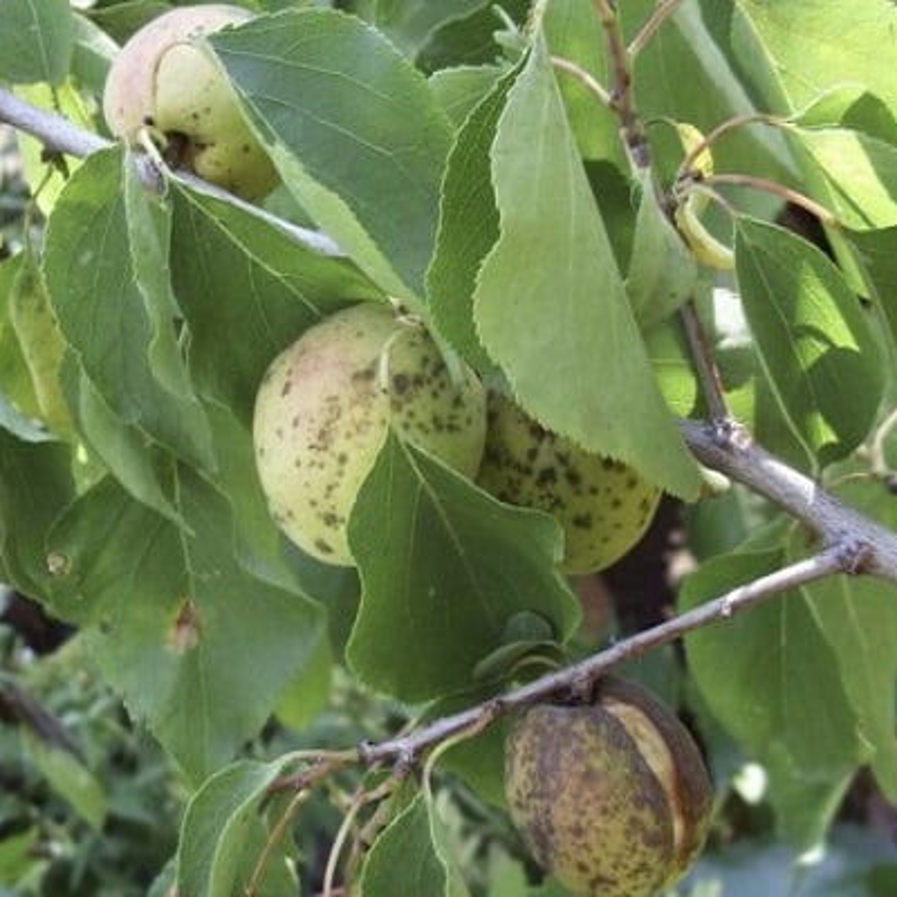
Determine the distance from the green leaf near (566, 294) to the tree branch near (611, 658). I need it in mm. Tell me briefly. About 82 millimeters, straight-line.
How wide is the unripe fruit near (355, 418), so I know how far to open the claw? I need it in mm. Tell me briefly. Roughly 41 millimeters.
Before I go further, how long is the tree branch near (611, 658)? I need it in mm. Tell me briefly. 94 millimeters or so.
